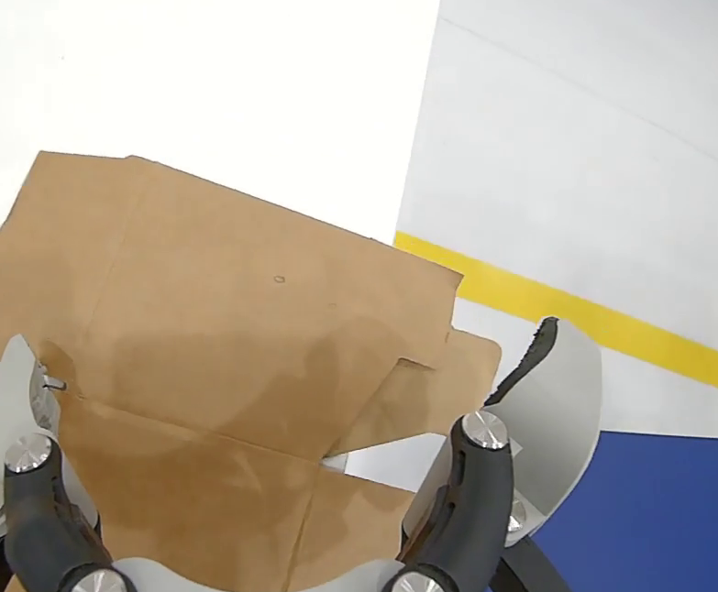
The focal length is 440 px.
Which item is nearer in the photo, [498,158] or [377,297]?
[377,297]

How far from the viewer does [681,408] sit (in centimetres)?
120.6

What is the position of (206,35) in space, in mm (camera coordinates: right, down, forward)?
(-57, -96, 155)

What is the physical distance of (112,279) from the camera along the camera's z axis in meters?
0.126

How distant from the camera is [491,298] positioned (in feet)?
3.641

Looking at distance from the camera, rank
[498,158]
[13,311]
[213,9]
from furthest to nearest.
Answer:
[498,158]
[213,9]
[13,311]

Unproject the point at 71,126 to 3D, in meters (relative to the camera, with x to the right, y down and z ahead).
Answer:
(-0.094, -0.055, 0.131)

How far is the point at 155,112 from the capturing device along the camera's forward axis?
5.58 inches

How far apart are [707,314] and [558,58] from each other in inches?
31.89

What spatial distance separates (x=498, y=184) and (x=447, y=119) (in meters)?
0.201

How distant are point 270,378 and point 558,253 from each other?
44.62 inches

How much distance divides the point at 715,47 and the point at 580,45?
641 mm

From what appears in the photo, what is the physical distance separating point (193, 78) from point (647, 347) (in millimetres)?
1344

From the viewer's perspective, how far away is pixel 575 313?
117.3 centimetres

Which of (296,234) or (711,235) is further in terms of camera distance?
(711,235)

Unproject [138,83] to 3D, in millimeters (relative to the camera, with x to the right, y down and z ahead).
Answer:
(-77, -73, 142)

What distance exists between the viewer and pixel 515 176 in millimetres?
1148

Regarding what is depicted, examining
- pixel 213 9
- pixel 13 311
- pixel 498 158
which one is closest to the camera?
pixel 13 311

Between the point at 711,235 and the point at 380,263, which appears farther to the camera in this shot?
the point at 711,235

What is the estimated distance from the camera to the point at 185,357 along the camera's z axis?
0.131 metres

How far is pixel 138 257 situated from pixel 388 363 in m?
0.093

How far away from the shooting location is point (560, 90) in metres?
1.263

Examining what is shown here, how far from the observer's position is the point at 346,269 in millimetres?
157
